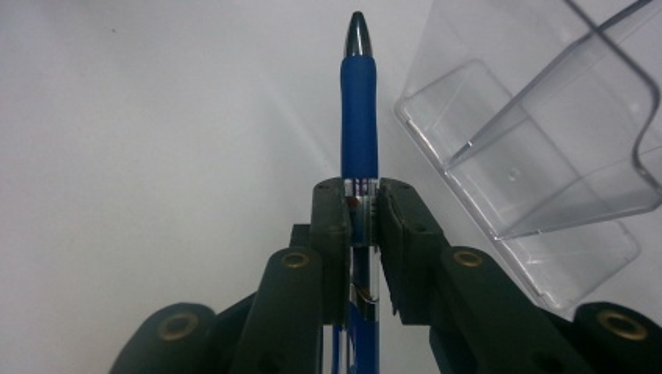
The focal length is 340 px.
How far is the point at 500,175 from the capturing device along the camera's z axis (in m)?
0.168

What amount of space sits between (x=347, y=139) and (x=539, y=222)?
12.4 centimetres

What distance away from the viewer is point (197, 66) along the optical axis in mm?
185

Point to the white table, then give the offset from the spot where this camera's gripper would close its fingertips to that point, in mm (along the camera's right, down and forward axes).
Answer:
(158, 156), offset (-96, -22, 59)

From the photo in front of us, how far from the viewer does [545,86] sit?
0.591 ft

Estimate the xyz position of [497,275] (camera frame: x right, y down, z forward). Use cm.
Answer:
(3.0, 1.6, 6.1)

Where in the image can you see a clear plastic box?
[548,148]

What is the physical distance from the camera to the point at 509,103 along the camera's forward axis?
0.584ft

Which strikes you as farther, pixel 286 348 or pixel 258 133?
pixel 258 133

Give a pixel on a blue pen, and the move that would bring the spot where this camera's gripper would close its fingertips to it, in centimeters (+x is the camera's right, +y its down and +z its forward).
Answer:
[356, 117], offset (-0.2, -2.4, -2.4)

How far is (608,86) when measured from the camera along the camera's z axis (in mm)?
180

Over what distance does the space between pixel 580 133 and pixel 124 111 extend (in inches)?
9.35

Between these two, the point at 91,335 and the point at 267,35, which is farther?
the point at 267,35

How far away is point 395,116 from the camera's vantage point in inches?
6.95

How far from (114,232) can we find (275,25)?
13.8 centimetres

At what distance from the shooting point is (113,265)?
15.7cm

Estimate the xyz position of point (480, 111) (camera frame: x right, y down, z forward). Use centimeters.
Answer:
(7.8, -3.9, 17.7)

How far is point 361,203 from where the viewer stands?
89mm

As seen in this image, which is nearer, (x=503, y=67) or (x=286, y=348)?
(x=286, y=348)

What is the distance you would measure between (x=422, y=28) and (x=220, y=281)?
171 millimetres
